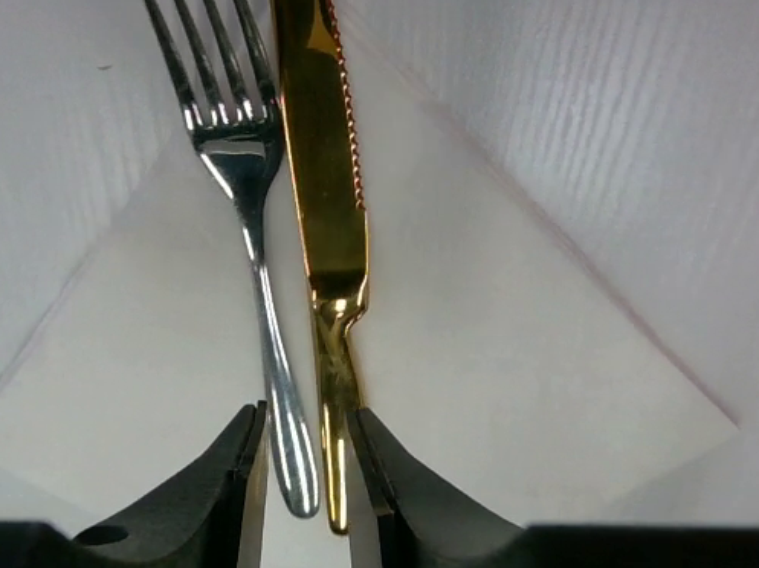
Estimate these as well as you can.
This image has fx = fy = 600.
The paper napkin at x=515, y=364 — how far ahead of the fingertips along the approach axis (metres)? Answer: Roughly 0.041 m ahead of the tips.
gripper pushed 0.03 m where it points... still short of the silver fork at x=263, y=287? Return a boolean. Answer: True
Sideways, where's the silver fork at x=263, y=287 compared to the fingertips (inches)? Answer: About 0.5 in left, I think.
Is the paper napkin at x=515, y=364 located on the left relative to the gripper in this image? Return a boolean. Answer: False
